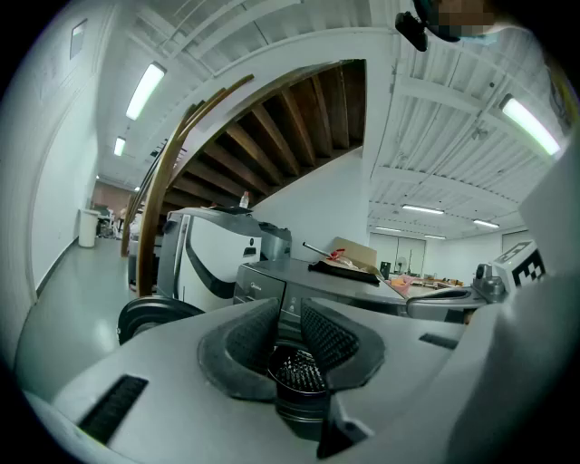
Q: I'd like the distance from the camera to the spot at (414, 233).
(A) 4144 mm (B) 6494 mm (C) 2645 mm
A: A
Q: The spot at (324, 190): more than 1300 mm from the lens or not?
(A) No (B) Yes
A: B
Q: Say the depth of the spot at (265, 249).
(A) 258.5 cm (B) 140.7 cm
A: B
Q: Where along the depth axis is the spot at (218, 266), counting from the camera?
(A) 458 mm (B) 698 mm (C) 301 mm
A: B
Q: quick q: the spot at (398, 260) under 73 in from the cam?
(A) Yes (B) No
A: B
